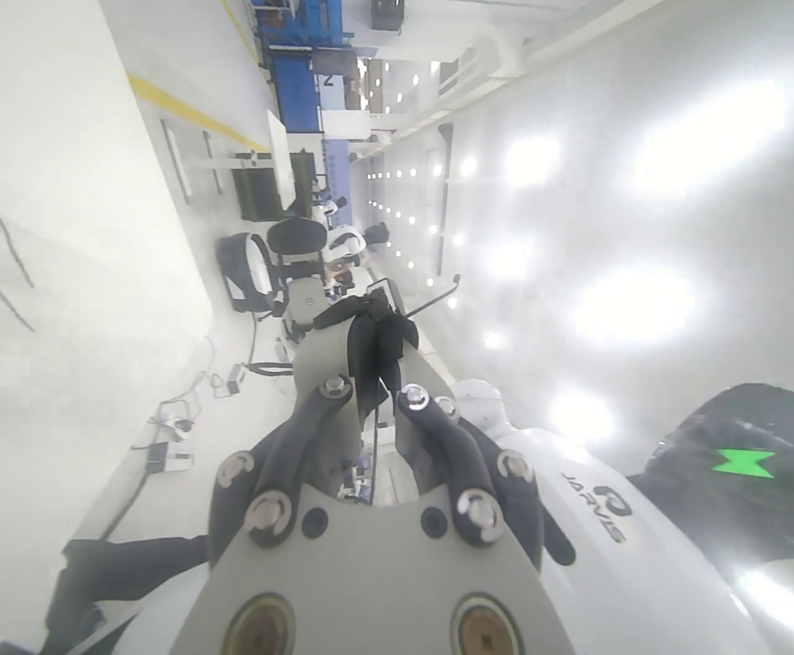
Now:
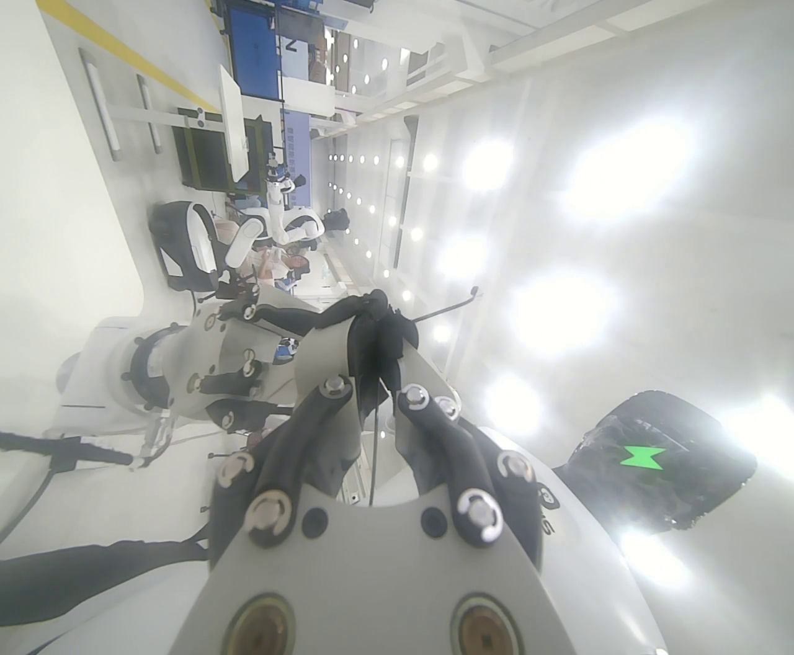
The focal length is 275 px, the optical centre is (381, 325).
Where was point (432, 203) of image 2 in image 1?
[473, 206]
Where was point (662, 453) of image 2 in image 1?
[770, 458]
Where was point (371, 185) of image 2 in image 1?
[410, 197]
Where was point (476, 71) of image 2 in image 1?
[510, 67]
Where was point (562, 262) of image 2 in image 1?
[629, 251]
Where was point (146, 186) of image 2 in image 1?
[213, 223]
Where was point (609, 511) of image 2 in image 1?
[703, 526]
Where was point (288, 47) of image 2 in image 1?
[325, 83]
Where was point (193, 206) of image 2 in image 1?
[251, 236]
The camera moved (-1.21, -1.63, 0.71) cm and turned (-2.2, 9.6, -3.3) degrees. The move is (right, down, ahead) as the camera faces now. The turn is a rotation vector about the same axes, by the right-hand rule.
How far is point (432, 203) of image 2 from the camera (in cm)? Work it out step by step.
In image 1: (473, 206)
Lens distortion: small
With the camera's turn undone = (473, 206) rotated by (2.2, -9.6, 3.3) degrees = (432, 203)
Disparity in x = 432 - 432 = 0 px, too small to triangulate
Estimated depth: about 555.6 cm
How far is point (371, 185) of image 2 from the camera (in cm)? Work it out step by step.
In image 1: (410, 197)
Lens distortion: small
With the camera's turn undone = (410, 197) rotated by (2.2, -9.6, 3.3) degrees = (372, 185)
Disparity in x = 372 - 371 = 1 px, too small to triangulate
Estimated depth: about 690.0 cm
